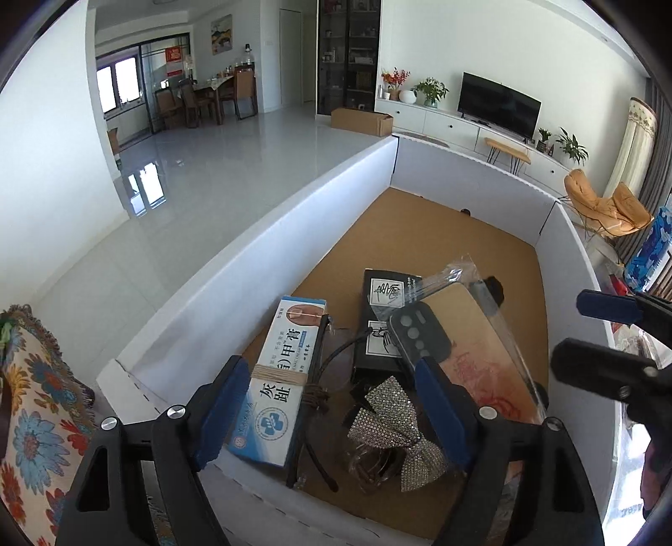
- Tell me how far it is between the spot at column 208, row 343 and the spot at column 135, row 223. Measure in centimeters.
- 197.4 cm.
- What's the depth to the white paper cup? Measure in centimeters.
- Can't see any white paper cup.
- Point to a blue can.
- Not found.
- Can the camera see the phone case right now? Write 1 for yes and 0 for no.
- 1
- Tell me if the rhinestone bow is nearer to the camera than 20 cm. Write 1 for yes and 0 for no.
- 1
